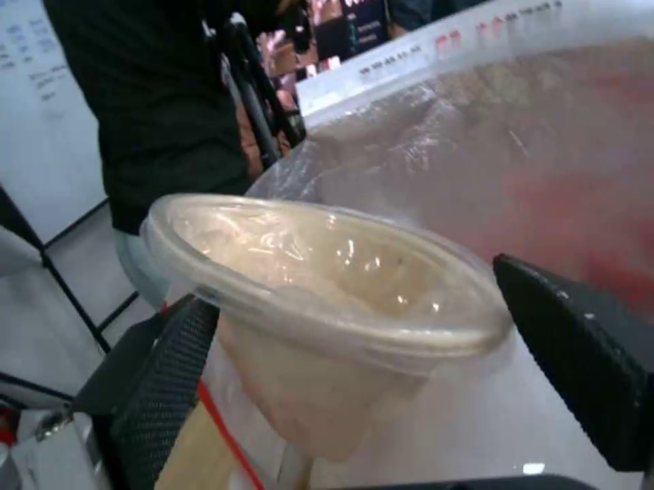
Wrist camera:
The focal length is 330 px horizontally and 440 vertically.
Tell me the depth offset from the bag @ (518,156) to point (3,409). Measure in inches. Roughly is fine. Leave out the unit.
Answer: 49
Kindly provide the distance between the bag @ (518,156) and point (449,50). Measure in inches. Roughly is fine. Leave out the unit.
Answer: 3
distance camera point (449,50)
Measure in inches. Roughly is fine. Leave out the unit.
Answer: 11
